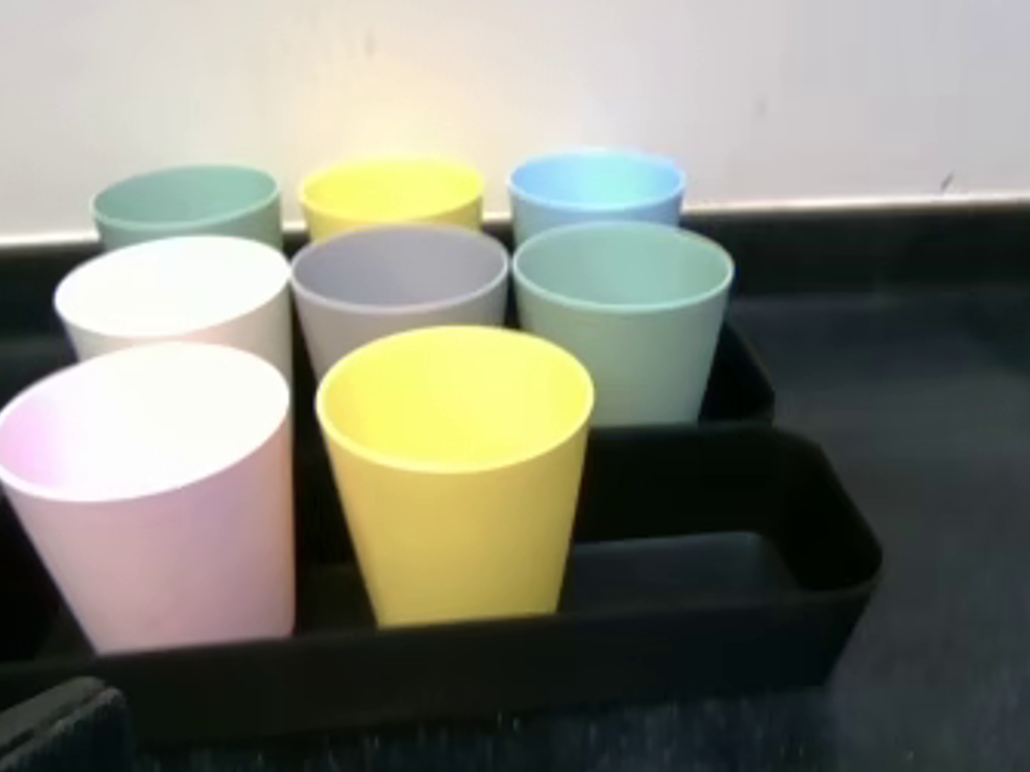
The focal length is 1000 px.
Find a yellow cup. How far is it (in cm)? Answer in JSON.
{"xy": [456, 404], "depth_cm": 30.6}
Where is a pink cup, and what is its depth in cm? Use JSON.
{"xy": [139, 441], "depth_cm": 29.0}
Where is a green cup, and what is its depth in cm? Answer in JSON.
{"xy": [619, 281], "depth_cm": 37.5}
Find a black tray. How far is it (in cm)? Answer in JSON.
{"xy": [730, 555], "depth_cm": 34.8}
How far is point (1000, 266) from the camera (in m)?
0.517
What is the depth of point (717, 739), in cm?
28.3
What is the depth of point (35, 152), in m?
0.441
